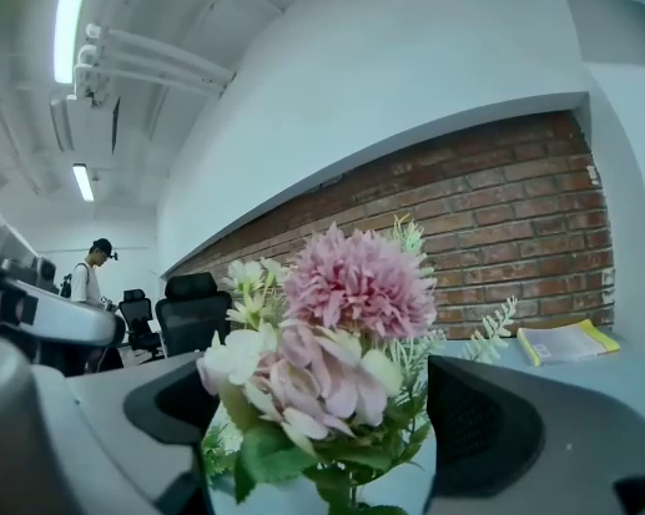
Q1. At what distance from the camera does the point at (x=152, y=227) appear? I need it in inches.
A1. 132.8

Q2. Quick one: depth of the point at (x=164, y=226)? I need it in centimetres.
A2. 272.1

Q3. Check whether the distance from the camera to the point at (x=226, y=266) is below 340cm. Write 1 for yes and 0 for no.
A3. 1

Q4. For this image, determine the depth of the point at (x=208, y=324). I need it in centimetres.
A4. 110.8

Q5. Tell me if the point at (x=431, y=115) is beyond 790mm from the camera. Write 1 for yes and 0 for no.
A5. 0

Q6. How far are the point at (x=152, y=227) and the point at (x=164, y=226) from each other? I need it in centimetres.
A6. 123.2

